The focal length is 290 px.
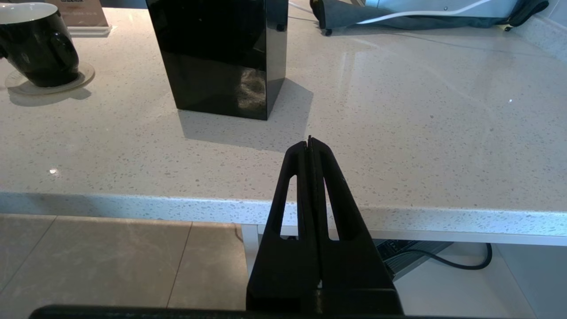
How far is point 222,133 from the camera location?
1.174 feet

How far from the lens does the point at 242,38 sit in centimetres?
30.5

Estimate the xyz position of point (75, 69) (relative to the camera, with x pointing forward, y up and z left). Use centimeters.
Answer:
(43.7, 13.9, 32.2)

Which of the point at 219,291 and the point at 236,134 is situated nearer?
the point at 236,134

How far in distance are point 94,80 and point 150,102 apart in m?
0.123

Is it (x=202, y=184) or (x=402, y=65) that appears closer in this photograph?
(x=202, y=184)

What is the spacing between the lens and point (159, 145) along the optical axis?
0.339 metres

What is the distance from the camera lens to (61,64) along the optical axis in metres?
0.416

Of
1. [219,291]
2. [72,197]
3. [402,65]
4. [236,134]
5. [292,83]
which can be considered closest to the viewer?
[72,197]

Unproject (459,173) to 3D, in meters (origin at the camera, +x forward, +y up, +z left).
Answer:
(0.328, -0.014, -0.200)

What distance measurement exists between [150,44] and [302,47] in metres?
0.287

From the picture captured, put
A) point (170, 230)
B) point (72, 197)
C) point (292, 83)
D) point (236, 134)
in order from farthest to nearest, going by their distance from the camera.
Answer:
point (170, 230), point (292, 83), point (236, 134), point (72, 197)

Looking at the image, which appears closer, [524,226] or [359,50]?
[524,226]

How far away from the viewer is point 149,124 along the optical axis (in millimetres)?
367

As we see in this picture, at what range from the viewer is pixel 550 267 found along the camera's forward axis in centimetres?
107.5

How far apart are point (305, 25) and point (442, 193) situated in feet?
1.560

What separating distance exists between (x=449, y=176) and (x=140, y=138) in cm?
36.6

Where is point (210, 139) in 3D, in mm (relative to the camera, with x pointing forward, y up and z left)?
(349, 25, 90)

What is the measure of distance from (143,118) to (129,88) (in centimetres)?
9.1

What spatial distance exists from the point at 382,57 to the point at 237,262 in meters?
0.893

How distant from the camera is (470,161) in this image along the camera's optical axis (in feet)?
1.124

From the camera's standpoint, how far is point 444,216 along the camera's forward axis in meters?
0.300

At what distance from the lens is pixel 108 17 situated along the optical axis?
2.085 feet
